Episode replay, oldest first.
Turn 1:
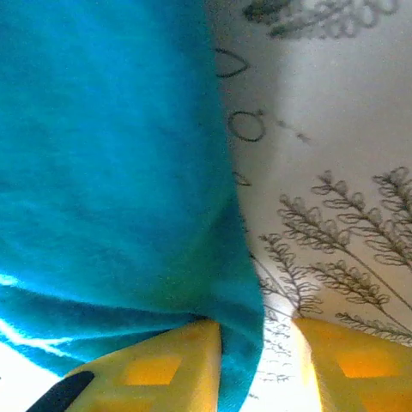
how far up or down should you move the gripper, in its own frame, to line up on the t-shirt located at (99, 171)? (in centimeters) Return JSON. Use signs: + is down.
{"down_cm": -5.1}
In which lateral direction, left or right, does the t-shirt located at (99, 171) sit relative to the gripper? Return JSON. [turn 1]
{"value": "left"}
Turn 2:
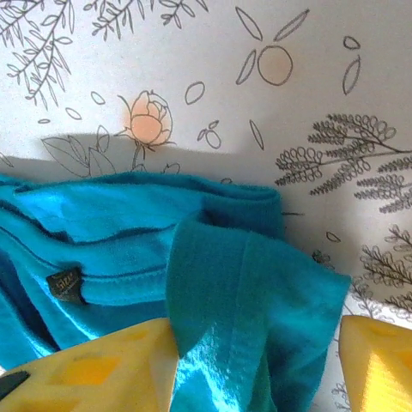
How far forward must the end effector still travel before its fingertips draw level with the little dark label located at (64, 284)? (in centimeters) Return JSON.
{"value_cm": 3.6}
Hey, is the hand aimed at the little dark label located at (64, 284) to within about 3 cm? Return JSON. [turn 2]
{"value": false}
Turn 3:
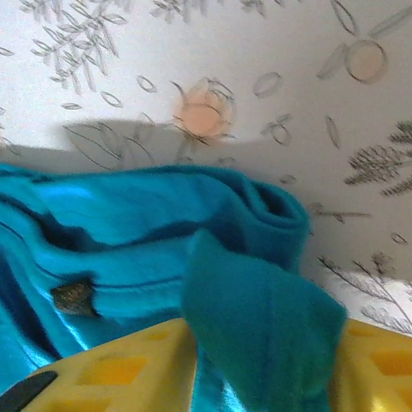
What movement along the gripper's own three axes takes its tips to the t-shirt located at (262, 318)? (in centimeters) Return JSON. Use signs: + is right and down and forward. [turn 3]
{"right_cm": 0.0, "down_cm": -1.5, "forward_cm": -1.0}
